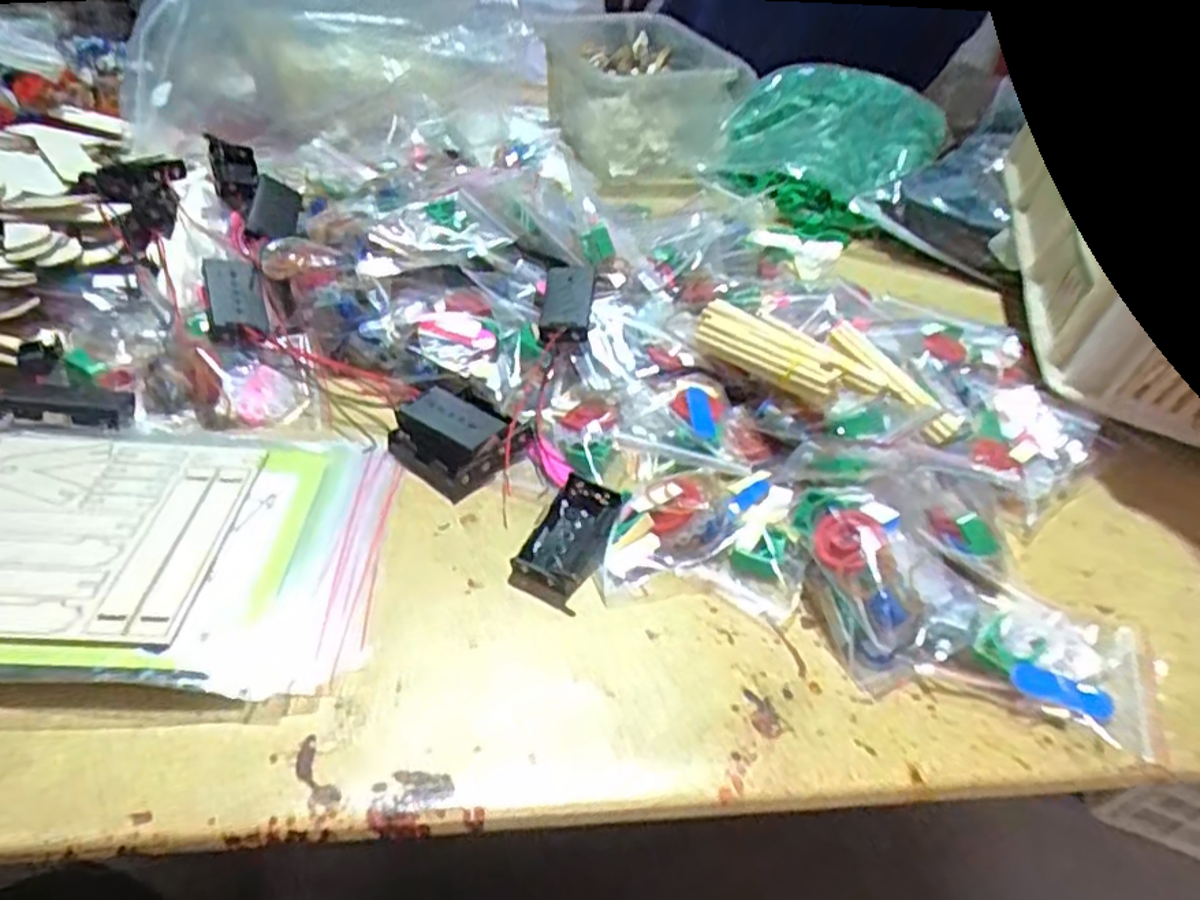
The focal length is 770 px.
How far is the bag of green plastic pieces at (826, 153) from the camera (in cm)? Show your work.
Endpoints: (740, 103), (893, 193)
True span ≈ 20.7 cm
Apparent span = √((893 − 740)² + (193 − 103)²) = 178 px
Distance = focal length × true span / apparent span = 770 × 20.7 / 178 = 89.5 cm
